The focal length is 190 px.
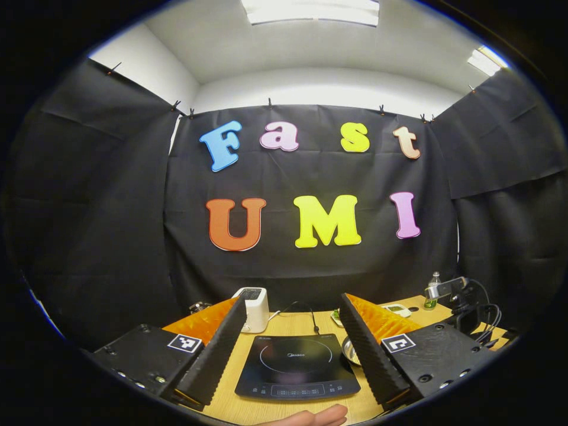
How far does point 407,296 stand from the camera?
0.75m

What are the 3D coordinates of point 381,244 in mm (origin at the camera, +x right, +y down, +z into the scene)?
(475, 177, 828)

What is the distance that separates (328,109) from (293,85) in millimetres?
572

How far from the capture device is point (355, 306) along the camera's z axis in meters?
0.11

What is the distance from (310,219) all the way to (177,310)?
858 millimetres

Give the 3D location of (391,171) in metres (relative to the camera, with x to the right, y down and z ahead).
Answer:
(0.591, -0.264, 0.907)

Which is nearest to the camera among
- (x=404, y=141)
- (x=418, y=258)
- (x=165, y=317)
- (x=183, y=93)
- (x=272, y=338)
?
(x=272, y=338)

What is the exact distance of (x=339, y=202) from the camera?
891 millimetres

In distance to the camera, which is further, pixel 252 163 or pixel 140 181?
pixel 252 163

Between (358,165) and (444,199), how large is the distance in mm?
608

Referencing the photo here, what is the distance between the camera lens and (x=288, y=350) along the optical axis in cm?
38.8

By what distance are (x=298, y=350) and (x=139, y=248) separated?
750 mm

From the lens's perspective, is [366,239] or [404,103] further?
[404,103]

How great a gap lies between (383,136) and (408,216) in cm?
56.7

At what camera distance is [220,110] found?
975 millimetres

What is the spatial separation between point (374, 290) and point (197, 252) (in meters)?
0.89

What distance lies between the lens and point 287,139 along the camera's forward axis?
951mm

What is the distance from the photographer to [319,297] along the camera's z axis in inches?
31.81

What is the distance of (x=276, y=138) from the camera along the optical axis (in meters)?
0.95

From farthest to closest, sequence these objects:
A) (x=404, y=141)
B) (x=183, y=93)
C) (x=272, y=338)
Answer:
(x=183, y=93) > (x=404, y=141) > (x=272, y=338)

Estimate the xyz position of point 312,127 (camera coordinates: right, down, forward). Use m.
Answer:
(0.153, -0.547, 0.957)

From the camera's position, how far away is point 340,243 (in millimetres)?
857

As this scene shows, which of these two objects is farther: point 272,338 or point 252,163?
point 252,163
